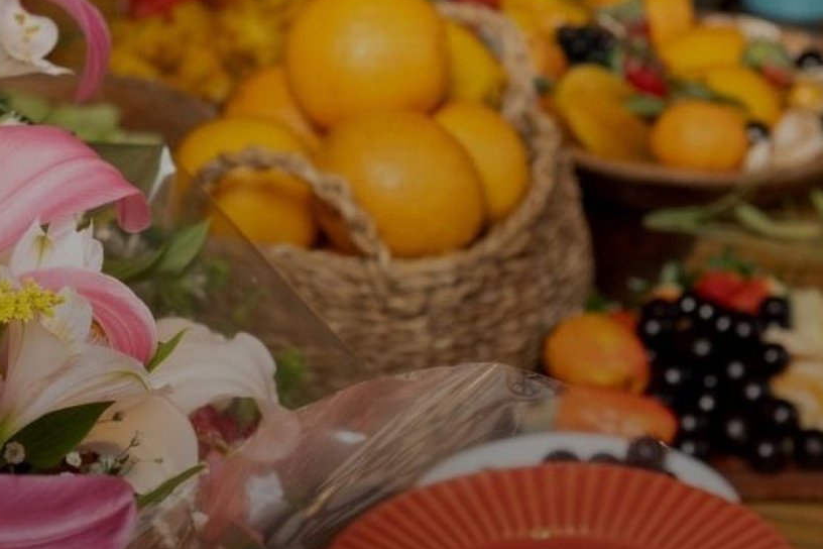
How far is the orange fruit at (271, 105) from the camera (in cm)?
210.6
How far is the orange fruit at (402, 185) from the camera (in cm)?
200.1
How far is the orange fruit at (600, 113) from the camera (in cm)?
224.2
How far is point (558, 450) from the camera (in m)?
1.867
